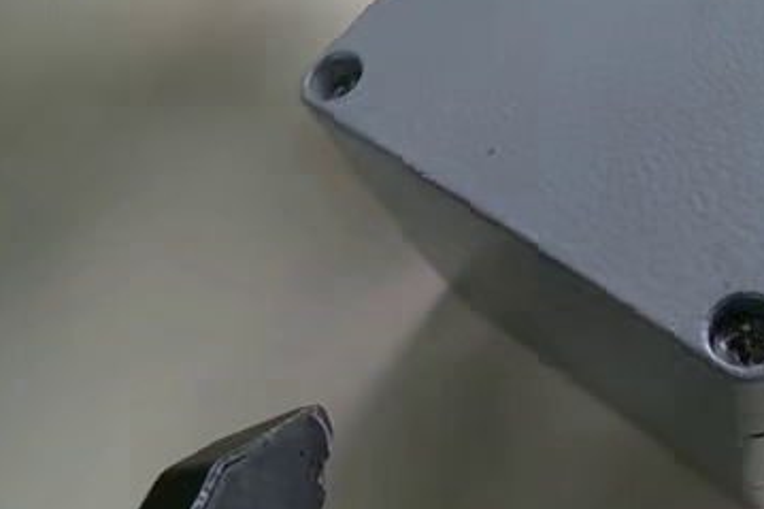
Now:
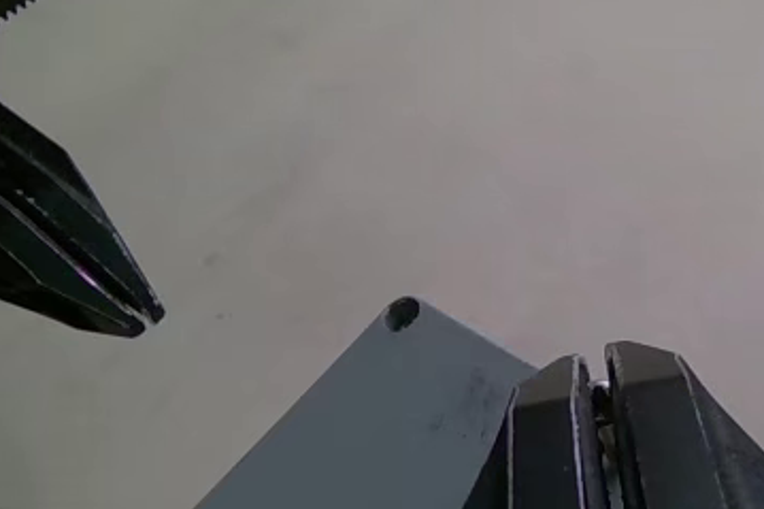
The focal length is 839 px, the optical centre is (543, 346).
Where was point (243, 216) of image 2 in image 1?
out of view
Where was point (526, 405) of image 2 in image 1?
on the gripper
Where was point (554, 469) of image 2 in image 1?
on the gripper
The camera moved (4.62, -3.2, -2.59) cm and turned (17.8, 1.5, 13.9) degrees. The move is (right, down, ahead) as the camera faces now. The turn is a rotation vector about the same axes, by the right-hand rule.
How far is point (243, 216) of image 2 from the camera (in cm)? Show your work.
In image 1: out of view, so can't triangulate
Estimated depth ~ 28.8 cm
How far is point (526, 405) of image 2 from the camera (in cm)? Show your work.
In image 1: it moves with the camera, so can't triangulate
Estimated depth ~ 9.8 cm
